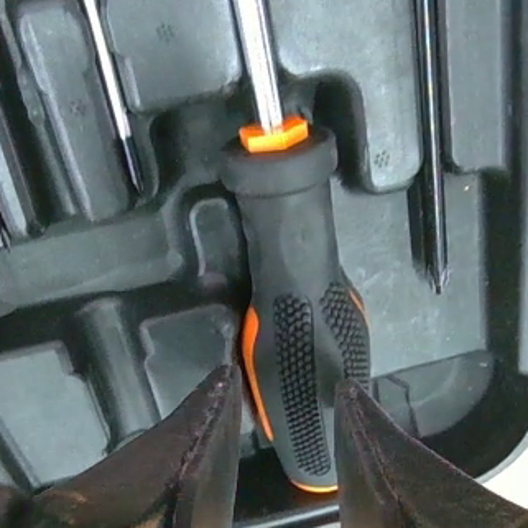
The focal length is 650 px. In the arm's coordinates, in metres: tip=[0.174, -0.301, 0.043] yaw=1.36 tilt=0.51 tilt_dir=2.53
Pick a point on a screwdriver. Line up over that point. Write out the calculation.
Screwdriver: at (305, 336)
Where the gripper would land: (284, 389)
Offset right in the picture ≈ 0.004 m
Offset up in the picture ≈ 0.014 m
Picture right, in the arm's axes = (cos(yaw), sin(yaw)) = (cos(1.36), sin(1.36)) = (0.209, 0.978)
Picture up, in the arm's axes = (-sin(yaw), cos(yaw)) = (-0.978, 0.209)
Move = offset right × picture right + offset up × picture up = 0.004 × (0.209, 0.978) + 0.014 × (-0.978, 0.209) = (-0.013, 0.007) m
Goal = tip + move = (0.174, -0.301) + (-0.013, 0.007) = (0.161, -0.294) m
Length of the move = √((-0.013)² + 0.007²) = 0.015 m
Lined up before moving (within 0.02 m)? 0.015 < 0.02, so yes
